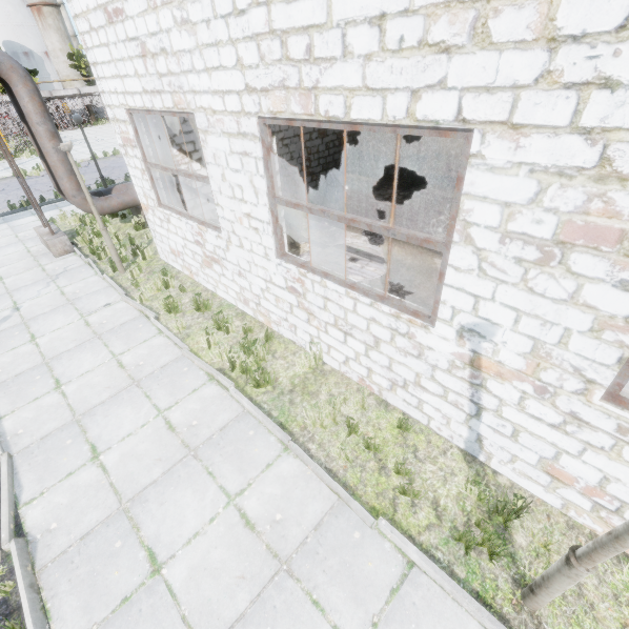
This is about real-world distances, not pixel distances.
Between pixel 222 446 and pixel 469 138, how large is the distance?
4818 mm

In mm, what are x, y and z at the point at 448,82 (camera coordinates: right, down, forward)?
(1088, -1887, 2734)

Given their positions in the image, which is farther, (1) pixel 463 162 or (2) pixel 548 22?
(1) pixel 463 162

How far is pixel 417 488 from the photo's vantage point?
434cm

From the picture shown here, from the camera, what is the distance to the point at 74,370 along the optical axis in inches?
251

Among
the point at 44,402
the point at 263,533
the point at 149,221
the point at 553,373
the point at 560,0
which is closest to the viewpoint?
the point at 560,0

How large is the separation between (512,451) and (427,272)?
4426 millimetres

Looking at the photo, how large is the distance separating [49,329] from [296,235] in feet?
20.7

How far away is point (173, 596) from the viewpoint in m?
3.58

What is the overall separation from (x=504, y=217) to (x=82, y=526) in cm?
584

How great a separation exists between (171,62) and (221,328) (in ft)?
15.2

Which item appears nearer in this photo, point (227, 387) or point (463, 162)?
point (463, 162)

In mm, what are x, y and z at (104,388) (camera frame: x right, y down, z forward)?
(-3743, 1317, 5942)

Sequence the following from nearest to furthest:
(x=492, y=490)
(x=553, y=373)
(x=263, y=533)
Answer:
1. (x=553, y=373)
2. (x=263, y=533)
3. (x=492, y=490)

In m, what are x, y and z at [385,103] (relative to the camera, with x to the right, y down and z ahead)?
(0.67, -1.99, 3.17)

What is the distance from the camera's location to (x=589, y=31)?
2.09m

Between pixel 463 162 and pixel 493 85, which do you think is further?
pixel 463 162

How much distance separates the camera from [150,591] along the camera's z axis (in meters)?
3.60

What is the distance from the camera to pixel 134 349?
22.2 feet

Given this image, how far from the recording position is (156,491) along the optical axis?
4.46 m

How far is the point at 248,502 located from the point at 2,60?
11.6 meters

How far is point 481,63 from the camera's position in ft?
8.31

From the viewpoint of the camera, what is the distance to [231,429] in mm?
5160
